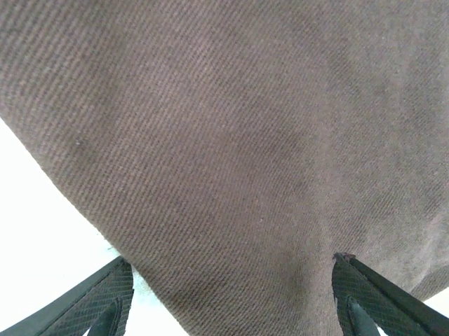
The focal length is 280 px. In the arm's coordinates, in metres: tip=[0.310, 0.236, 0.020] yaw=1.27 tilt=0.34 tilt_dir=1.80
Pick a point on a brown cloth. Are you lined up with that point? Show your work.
Brown cloth: pixel (239, 141)
Spot straight below the gripper: (232, 269)
Error right in the image ~ 0.006 m
Error up in the image ~ 0.043 m
Image right, in the arm's axes = (cos(yaw), sin(yaw)) = (cos(1.27), sin(1.27)) = (0.296, 0.955)
Image up, in the arm's axes = (-sin(yaw), cos(yaw)) = (-0.955, 0.296)
Move = error right * image right + error up * image up = 0.006 * (0.296, 0.955) + 0.043 * (-0.955, 0.296) = (-0.039, 0.018) m
Target = tip + move = (0.310, 0.236) + (-0.039, 0.018) = (0.271, 0.254) m
Distance to move = sqrt((-0.039)**2 + 0.018**2) = 0.043 m
Lined up (within 0.02 m)? 0.043 >= 0.02, so no
